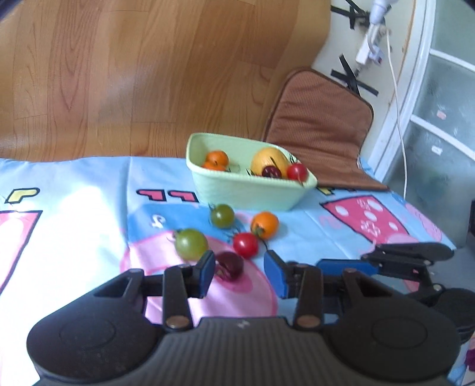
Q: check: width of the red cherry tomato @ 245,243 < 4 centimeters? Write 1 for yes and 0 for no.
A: 1
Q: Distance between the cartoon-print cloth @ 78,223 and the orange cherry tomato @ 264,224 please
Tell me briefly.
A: Around 20.0 centimeters, point to point.
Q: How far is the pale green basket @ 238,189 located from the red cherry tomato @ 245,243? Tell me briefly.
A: 7.5 centimeters
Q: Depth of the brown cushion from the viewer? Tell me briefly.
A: Looks like 49.9 centimeters.
